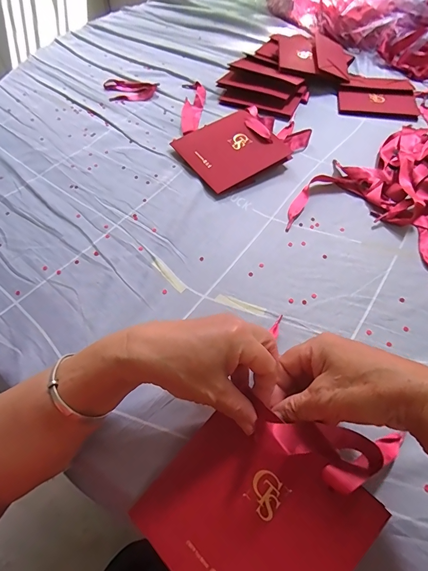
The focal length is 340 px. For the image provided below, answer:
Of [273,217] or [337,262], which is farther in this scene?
[273,217]

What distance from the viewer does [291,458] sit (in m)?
0.256

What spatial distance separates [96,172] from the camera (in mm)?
523

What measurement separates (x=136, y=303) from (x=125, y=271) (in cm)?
4.9

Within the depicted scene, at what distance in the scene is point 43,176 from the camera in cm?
51.5

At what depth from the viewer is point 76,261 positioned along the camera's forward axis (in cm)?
42.0

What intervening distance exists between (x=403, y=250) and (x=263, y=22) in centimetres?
81.6

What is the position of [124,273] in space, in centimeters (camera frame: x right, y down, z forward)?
(-10.8, -1.4, 40.7)

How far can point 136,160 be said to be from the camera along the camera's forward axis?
543 mm

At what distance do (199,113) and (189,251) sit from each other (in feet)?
1.114

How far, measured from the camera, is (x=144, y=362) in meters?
0.237

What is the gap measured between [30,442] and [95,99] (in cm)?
65.1

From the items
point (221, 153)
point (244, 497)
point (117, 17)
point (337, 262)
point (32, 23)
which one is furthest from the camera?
point (32, 23)

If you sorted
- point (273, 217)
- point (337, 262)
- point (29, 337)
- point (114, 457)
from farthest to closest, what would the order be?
point (273, 217)
point (337, 262)
point (29, 337)
point (114, 457)

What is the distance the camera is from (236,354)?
24.6cm

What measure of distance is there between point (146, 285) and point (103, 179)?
21.7 centimetres

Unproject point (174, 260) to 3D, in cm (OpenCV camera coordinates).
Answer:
(-4.9, -3.2, 41.8)

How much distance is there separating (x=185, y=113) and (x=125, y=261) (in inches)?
13.92

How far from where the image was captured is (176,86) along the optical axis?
0.685m

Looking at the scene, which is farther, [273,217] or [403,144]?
[403,144]

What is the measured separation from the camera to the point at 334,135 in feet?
1.947

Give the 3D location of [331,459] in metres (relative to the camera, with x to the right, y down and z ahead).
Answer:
(0.087, 0.129, 0.248)

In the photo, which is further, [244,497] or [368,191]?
[368,191]
